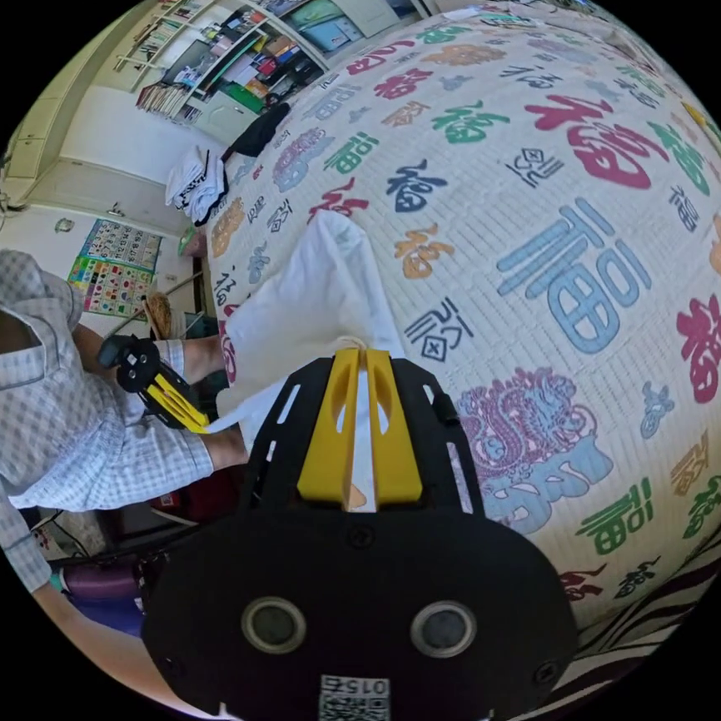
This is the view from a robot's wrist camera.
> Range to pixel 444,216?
10.1 inches
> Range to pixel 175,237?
68.9 inches
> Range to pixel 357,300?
12.2 inches
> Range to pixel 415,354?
10.8 inches
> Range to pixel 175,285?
65.3 inches
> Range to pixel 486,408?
9.0 inches
